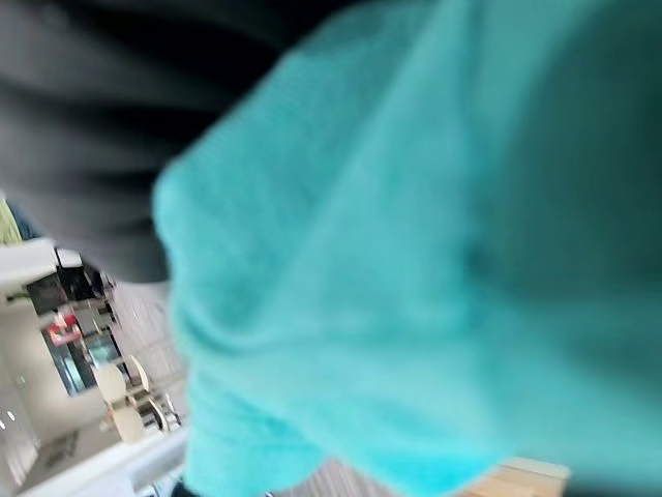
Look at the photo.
What distance separates point (248, 173) from the camera? Answer: 0.060 metres
Tell me whether point (146, 258) is closer to the camera than point (362, 368). (yes/no) Answer: no
How far back from the lens is point (256, 368)? Answer: 0.070 metres
I'd like the distance from the camera to point (91, 189). Answer: 0.076 metres
How long would a straight line from point (170, 72) to point (362, 368) be? Answer: 0.069 metres
